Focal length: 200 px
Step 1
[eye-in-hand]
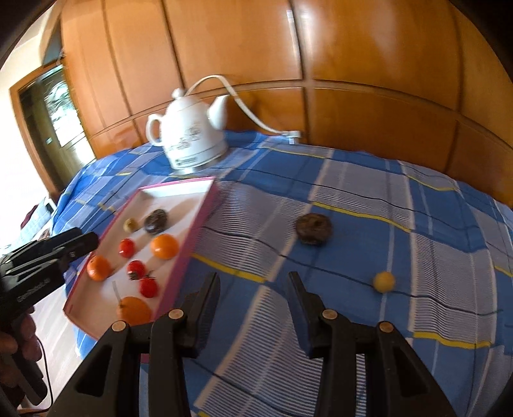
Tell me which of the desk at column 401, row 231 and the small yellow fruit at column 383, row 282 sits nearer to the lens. the small yellow fruit
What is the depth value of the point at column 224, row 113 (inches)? 15 inches
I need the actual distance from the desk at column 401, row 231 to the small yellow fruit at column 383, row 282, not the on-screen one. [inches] 4 inches
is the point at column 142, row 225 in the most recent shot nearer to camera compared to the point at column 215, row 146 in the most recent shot yep
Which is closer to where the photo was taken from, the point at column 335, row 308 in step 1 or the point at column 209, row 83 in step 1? the point at column 335, row 308 in step 1
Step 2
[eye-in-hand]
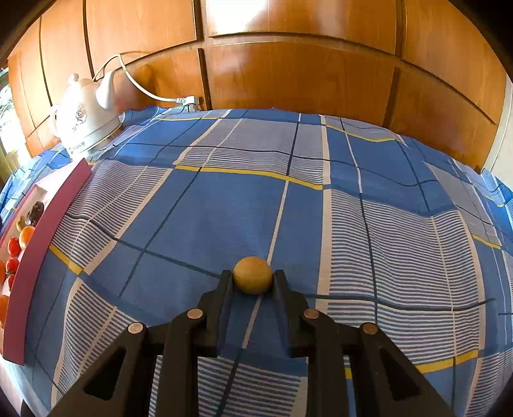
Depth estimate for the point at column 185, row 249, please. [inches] 6 inches
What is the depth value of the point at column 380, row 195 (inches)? 7 inches
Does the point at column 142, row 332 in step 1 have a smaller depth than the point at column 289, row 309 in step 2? yep
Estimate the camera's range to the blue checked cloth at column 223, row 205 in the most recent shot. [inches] 7 inches
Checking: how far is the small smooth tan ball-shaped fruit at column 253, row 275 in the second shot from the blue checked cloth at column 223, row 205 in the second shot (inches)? 3 inches
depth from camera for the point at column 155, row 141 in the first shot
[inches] 18 inches
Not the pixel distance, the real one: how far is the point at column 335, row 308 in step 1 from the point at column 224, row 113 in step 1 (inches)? 16 inches
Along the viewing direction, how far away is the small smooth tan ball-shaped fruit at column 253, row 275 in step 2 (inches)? 4 inches
